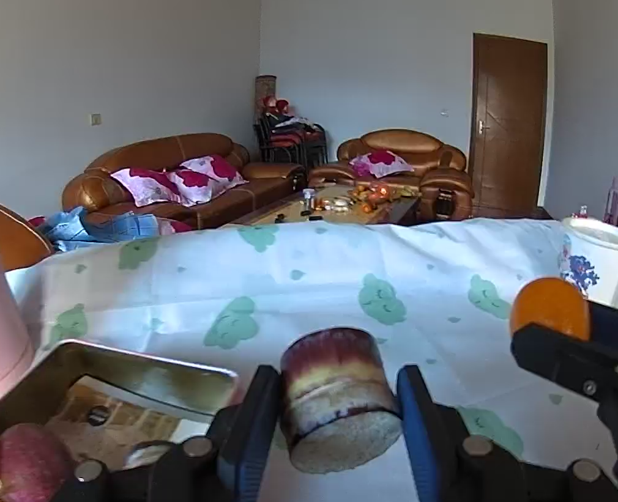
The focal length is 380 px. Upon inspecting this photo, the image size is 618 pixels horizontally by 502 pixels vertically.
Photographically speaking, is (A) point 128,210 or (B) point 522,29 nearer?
(A) point 128,210

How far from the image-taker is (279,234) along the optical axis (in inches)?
15.63

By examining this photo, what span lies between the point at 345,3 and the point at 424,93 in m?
1.484

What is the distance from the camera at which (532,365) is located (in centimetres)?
11.6

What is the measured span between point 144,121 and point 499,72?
3.660 m

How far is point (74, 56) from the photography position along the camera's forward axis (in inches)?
81.30

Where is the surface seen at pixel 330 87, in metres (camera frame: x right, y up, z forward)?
(0.229, 1.947, 4.152)

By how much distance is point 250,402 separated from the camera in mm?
95

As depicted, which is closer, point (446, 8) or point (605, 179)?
point (605, 179)

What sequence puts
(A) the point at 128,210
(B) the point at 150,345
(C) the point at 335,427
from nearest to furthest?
(C) the point at 335,427, (B) the point at 150,345, (A) the point at 128,210

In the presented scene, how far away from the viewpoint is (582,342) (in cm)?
10.1

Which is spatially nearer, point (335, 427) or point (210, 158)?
point (335, 427)

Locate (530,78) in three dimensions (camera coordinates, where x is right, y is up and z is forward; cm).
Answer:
(241.8, 200.3, 333.5)

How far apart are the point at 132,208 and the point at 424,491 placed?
7.625 feet

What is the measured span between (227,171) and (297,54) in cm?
211.9

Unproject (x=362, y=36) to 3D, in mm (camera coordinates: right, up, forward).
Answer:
(574, 2531, 3841)

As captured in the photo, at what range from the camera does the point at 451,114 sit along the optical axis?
3789 millimetres

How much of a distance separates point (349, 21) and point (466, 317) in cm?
448.6

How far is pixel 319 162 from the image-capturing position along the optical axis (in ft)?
13.968

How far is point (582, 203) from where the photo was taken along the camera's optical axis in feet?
8.590

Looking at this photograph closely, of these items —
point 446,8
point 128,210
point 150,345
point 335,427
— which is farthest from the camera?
point 446,8

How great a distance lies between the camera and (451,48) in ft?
11.661

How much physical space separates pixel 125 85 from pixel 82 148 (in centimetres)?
66.2
